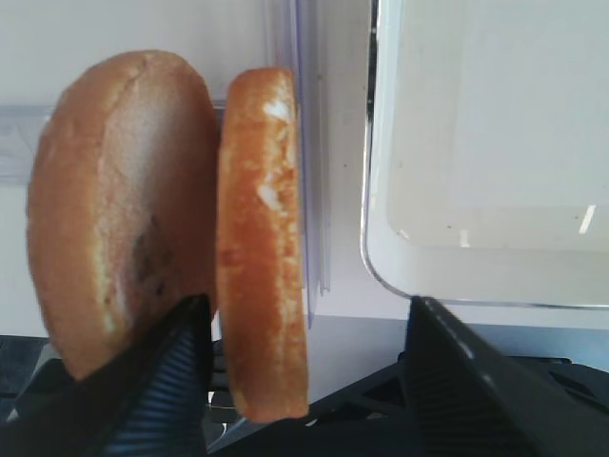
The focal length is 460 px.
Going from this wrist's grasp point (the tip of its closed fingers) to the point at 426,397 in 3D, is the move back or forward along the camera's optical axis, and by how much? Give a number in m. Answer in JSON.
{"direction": "back", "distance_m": 0.018}

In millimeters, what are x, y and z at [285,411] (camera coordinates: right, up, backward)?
(-5, -49, -112)

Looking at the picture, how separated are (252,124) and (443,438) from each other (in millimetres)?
76

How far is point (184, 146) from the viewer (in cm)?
13.3

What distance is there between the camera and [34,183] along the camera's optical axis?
0.094m

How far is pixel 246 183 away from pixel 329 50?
84mm

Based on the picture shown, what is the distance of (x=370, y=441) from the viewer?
358 millimetres

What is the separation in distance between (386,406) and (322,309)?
0.220 meters

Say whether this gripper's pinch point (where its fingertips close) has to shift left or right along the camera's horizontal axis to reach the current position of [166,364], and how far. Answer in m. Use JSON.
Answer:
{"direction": "left", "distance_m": 0.027}

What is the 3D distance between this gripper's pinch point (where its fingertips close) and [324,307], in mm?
107

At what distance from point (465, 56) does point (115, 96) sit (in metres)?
0.114

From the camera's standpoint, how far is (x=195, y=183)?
142 mm

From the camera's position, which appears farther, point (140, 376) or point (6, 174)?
point (6, 174)

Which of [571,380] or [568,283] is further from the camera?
[571,380]

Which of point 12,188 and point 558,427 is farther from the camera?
point 12,188

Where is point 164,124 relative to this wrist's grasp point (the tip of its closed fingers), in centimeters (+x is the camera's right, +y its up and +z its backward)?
(-3.8, 5.0, 0.0)

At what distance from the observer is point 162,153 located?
120 millimetres

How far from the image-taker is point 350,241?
0.671 ft

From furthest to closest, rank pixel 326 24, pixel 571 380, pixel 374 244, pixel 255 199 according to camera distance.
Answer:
pixel 571 380 > pixel 374 244 > pixel 326 24 > pixel 255 199

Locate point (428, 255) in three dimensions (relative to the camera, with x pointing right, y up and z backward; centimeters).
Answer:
(5.2, -2.0, -19.7)

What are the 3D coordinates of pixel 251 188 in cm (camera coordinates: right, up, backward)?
(-1.1, 0.4, -9.6)

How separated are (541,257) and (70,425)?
18.4 centimetres

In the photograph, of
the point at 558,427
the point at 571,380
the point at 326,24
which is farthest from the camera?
the point at 571,380

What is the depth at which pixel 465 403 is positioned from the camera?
0.082 metres

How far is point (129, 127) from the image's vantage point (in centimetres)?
10.6

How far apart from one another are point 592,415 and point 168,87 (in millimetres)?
115

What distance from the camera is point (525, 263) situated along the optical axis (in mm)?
193
